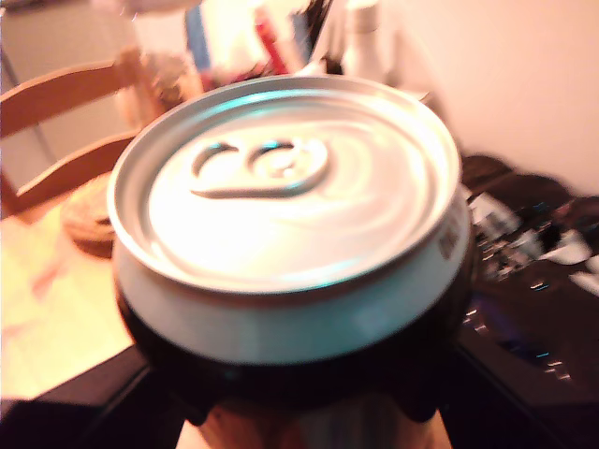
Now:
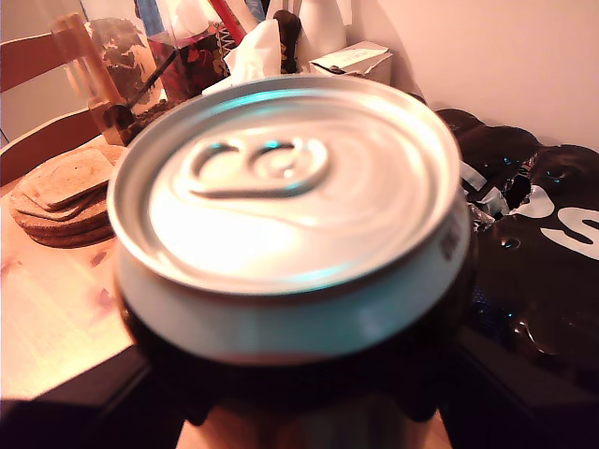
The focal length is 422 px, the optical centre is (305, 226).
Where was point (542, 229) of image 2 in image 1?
[569, 275]
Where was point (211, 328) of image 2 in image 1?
moved
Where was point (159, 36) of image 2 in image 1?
[207, 72]
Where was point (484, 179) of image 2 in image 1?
[518, 222]
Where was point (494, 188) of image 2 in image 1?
[527, 232]
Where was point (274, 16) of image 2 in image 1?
[319, 62]
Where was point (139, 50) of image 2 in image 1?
[186, 83]
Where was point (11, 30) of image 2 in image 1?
[67, 55]
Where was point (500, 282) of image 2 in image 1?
[530, 322]
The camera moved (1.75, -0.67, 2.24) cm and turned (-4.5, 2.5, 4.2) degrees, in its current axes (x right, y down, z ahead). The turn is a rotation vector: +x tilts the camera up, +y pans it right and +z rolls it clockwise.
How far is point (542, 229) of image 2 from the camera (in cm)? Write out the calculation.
Same point in image 1: (569, 275)
Lens distortion: small
With the camera's turn undone = (569, 275) rotated by (4.5, -2.5, -4.2) degrees = (545, 223)
Parallax in y = 223 − 229 = -6 px, too small to triangulate
Depth by eye ≈ 34.8 cm
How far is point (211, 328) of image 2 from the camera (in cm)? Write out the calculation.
Same point in image 1: it moved, so can't triangulate
Depth by eye ≈ 6.5 cm
